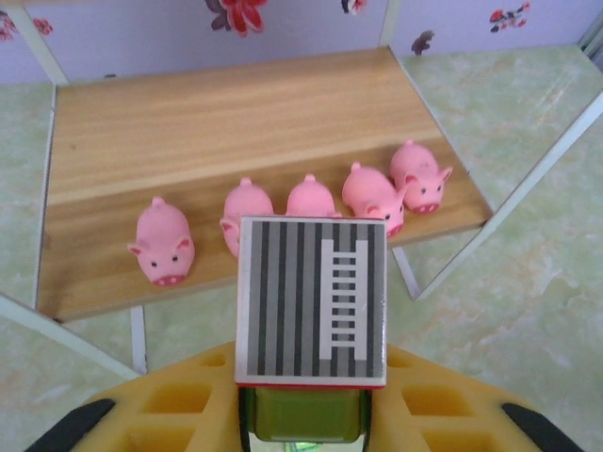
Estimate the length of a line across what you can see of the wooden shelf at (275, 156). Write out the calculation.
Real size: about 28.9 cm
Edge pixels: (45, 208), (434, 121)
Apparent size = sqrt((434 - 45)^2 + (208 - 121)^2) = 399 px
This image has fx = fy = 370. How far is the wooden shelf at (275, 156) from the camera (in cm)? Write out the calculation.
Depth = focal length * real size / apparent size = 370 * 28.9 / 399 = 26.8 cm
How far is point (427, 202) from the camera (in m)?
0.237
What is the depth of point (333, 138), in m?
0.282
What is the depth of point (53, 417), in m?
0.316
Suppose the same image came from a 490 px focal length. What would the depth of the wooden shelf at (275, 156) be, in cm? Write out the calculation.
Depth = focal length * real size / apparent size = 490 * 28.9 / 399 = 35.5 cm
